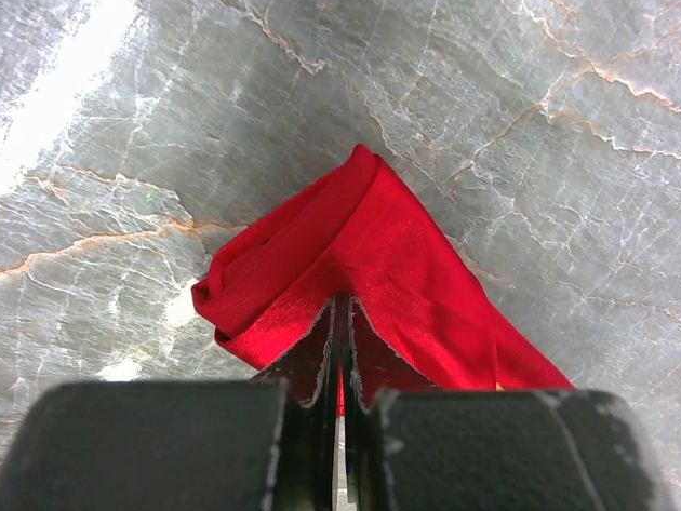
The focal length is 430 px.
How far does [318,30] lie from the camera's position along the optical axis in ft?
0.414

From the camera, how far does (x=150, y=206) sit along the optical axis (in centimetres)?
13.6

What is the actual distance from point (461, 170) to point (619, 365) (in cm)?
19.3

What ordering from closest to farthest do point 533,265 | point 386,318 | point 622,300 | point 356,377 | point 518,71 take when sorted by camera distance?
point 356,377, point 518,71, point 386,318, point 533,265, point 622,300

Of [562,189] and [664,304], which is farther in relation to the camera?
[664,304]

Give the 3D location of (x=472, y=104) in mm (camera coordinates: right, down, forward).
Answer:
(48, -55, 151)

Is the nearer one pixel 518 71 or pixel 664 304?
pixel 518 71

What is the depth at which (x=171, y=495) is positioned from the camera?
2.9cm

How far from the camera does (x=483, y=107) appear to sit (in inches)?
6.02

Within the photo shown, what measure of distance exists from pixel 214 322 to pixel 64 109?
0.081 meters

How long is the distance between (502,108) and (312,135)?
2.85 inches

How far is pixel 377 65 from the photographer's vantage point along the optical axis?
0.445 feet

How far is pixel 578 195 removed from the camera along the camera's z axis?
18.6 centimetres

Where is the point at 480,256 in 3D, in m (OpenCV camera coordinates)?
(0.062, 0.000, 0.186)

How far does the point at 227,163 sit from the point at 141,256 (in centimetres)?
4.3

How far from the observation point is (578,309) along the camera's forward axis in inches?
8.79

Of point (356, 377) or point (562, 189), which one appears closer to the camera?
point (356, 377)

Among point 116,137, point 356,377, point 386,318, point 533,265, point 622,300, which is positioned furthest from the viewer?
point 622,300

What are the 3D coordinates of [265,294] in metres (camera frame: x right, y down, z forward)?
(-0.027, 0.014, 0.154)

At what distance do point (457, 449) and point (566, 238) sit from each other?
194 mm

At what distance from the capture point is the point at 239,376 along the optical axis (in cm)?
17.9

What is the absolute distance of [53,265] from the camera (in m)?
0.136
